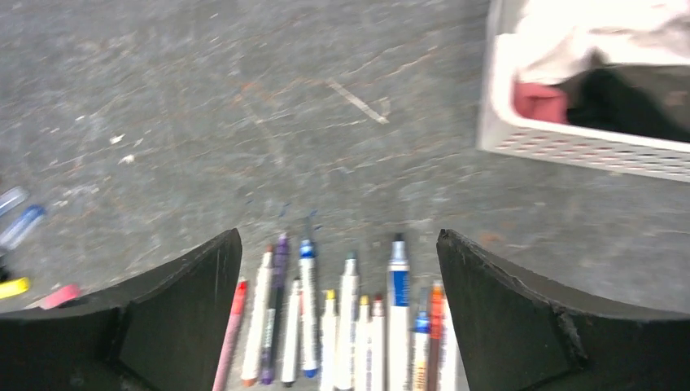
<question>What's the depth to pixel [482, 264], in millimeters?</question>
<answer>103 mm</answer>
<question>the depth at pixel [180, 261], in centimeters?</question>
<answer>10.6 cm</answer>
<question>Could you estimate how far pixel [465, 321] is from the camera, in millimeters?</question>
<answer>117 mm</answer>
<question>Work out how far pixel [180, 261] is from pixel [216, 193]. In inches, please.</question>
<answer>8.7 in</answer>
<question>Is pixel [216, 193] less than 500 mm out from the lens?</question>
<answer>yes</answer>
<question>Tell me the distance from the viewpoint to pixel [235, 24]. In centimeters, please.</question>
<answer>34.9 cm</answer>
